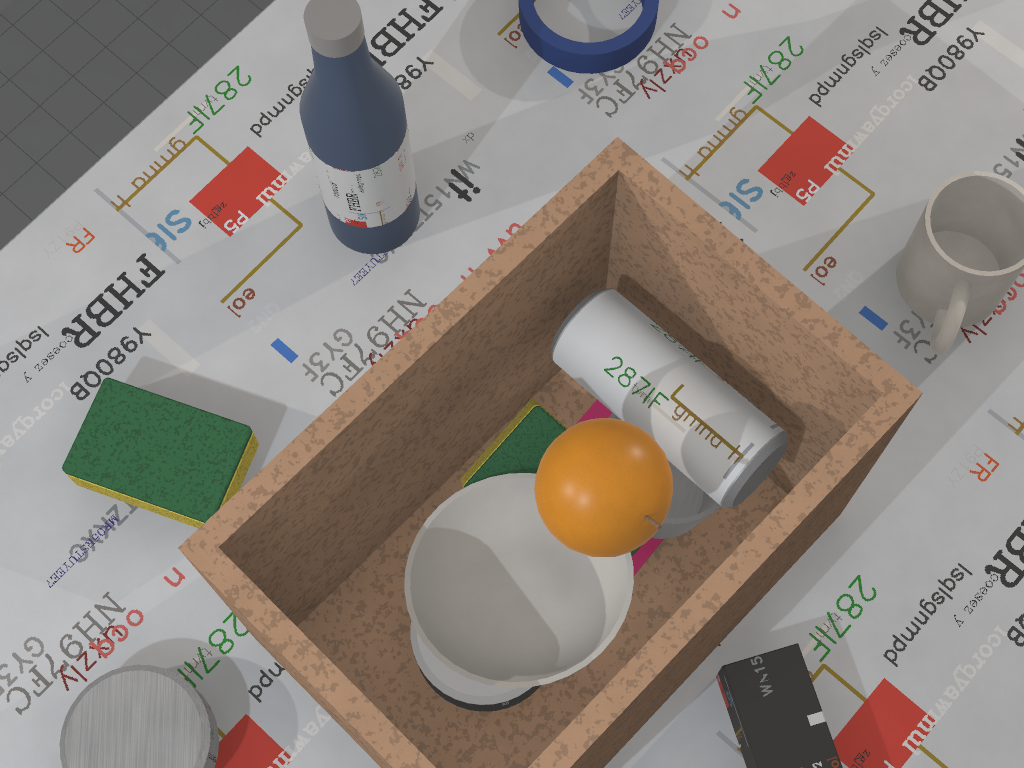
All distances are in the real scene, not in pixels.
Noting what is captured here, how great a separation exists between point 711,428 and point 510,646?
15.6 cm

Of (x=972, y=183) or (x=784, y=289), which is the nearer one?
(x=784, y=289)

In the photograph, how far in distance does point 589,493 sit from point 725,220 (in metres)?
0.339

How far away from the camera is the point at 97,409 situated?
3.179 ft

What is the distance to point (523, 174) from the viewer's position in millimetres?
1055

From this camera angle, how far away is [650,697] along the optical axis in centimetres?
79.8

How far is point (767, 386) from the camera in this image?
2.858ft

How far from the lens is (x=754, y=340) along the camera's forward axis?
0.838 m

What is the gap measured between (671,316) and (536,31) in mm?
264

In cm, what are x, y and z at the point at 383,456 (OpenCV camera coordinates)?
(-6.8, 3.8, 84.4)

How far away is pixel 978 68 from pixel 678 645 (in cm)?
53.9

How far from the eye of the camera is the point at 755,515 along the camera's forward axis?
970 millimetres

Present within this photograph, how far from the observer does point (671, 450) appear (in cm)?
85.8

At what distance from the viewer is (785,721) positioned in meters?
0.894

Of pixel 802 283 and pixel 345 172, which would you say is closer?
pixel 345 172

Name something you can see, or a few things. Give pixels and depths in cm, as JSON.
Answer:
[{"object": "bowl", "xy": [510, 589], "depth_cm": 82.9}, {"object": "can", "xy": [669, 396], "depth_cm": 85.3}]

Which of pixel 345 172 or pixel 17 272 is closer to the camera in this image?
pixel 345 172

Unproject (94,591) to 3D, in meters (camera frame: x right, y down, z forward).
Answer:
(-0.251, 0.125, 0.962)
